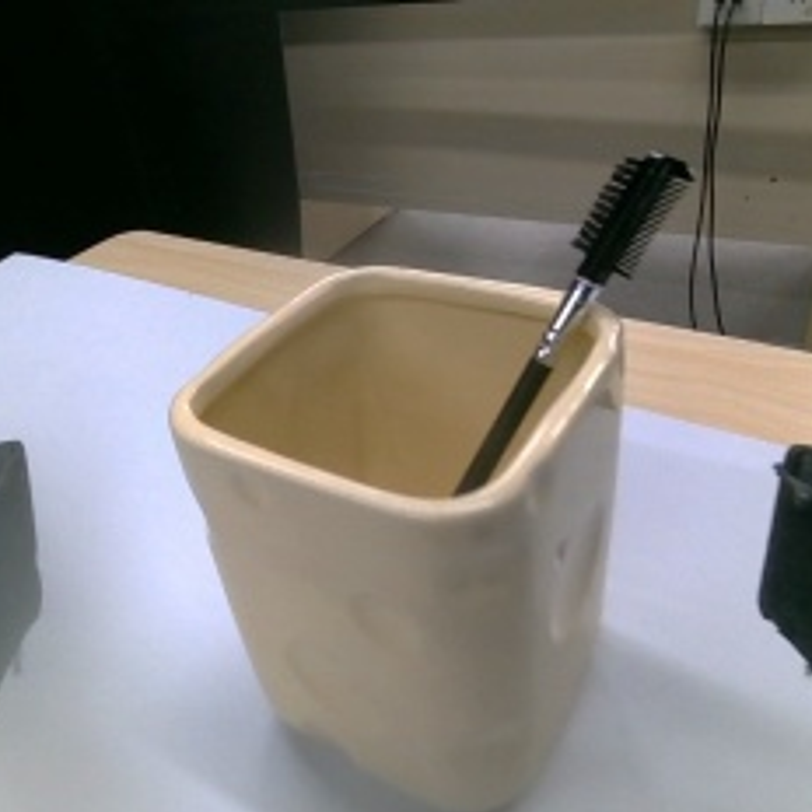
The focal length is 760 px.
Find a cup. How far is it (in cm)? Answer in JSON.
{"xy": [414, 593], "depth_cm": 13.8}
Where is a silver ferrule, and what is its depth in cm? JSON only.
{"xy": [582, 288], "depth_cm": 16.3}
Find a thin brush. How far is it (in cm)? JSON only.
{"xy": [642, 194], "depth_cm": 15.2}
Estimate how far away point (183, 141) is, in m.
1.279
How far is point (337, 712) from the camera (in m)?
0.185
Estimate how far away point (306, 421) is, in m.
0.206
